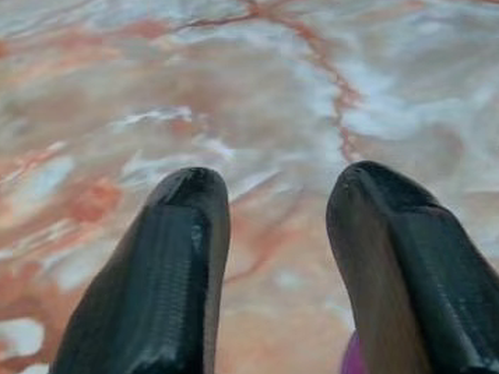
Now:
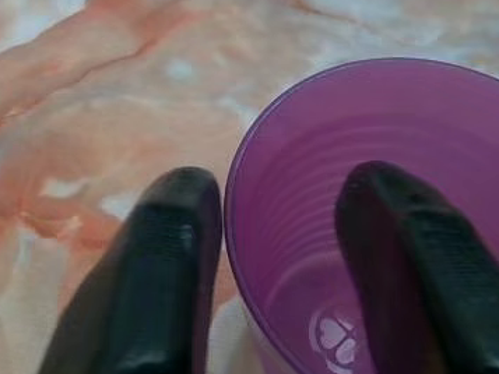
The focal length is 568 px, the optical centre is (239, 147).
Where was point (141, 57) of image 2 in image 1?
[257, 272]
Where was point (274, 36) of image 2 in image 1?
hidden
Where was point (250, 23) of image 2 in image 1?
hidden
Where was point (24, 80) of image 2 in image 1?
hidden
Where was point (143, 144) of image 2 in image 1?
[265, 345]
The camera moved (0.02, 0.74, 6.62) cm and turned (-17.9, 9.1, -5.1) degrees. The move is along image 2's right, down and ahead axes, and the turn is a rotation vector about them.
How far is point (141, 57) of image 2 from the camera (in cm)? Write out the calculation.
Match in image 1: (257, 272)
Lens distortion: small
Without the rotation = (257, 272) rotated by (17.9, -9.1, 5.1) degrees = (163, 90)
Shift in y = 90 - 57 = 33 px
Pixels from centre = 90 - 147 = -57 px
Depth = (focal length · move down - pixels from centre · move ahead) / shift = (568 · 0.74 - (-57) · 6.62) / 33 = (420.32 - (-377.34)) / 33 = 797.66 / 33 = 24.2 cm
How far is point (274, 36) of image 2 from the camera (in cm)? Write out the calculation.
Match in image 1: hidden, so can't triangulate
Estimated depth ≈ 24.7 cm
